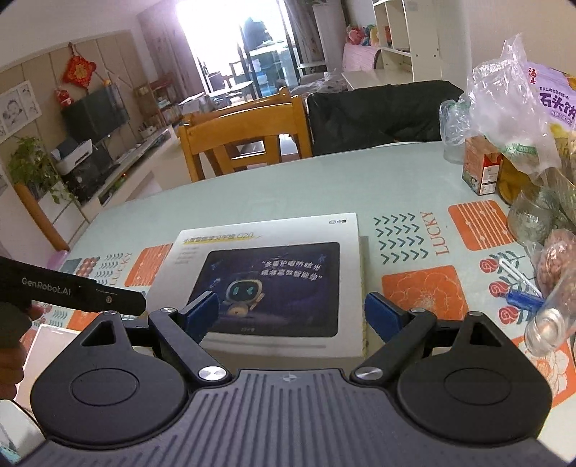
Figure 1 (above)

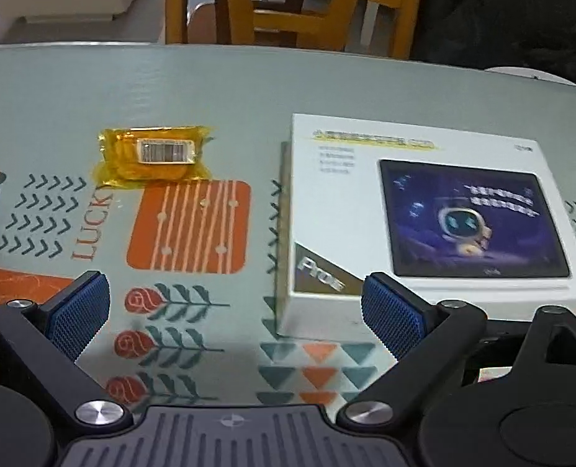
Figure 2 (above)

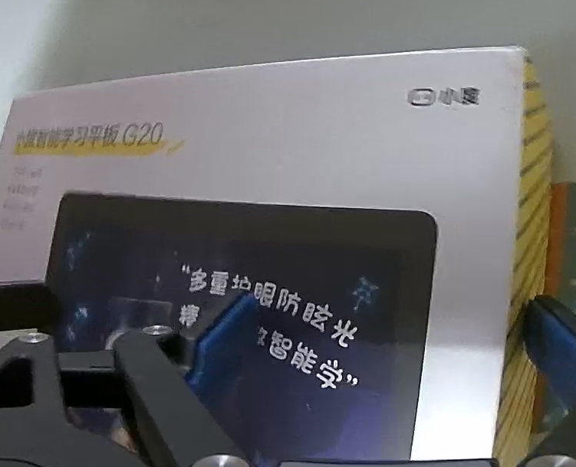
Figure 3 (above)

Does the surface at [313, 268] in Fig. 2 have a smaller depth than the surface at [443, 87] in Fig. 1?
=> Yes
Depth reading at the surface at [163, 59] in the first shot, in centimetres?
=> 319.7
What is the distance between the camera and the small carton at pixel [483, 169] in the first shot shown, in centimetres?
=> 33.6
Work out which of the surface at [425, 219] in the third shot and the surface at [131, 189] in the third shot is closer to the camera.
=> surface at [425, 219] in the third shot
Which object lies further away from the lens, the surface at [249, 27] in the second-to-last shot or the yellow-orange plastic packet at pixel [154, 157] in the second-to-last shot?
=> surface at [249, 27] in the second-to-last shot
